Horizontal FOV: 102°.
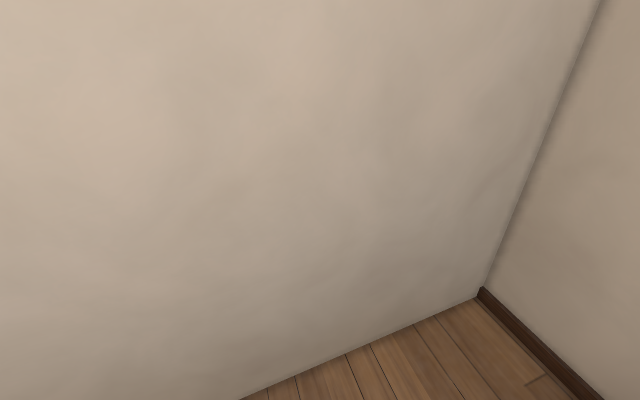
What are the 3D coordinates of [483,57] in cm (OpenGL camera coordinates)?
(39.5, 34.4, -63.5)

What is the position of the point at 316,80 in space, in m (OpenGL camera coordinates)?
(-0.007, 0.241, -0.531)

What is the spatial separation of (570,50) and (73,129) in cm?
116.6

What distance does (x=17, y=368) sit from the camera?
0.645 meters

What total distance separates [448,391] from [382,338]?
0.309 m

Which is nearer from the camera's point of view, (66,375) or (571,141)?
(66,375)

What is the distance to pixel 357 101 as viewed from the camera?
0.584m

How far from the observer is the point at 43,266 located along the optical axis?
53.9cm

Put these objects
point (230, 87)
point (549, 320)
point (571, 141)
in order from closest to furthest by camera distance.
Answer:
point (230, 87) → point (571, 141) → point (549, 320)

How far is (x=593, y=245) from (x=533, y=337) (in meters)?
0.516

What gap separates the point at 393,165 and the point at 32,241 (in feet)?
2.632

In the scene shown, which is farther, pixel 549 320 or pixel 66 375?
pixel 549 320

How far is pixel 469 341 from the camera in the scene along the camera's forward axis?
1187 millimetres

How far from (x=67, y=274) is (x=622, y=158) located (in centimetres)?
138.8

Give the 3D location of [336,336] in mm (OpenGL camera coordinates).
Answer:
(68, -565, -1089)

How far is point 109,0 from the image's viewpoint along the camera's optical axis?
0.377 metres

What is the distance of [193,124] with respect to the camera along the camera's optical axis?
1.630ft

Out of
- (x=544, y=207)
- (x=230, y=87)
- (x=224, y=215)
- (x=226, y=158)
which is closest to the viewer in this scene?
(x=230, y=87)

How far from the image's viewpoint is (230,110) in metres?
0.506

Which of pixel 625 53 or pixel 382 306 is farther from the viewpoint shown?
pixel 382 306

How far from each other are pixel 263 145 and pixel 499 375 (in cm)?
129.3

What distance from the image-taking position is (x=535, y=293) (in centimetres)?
105.6

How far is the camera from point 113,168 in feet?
1.607
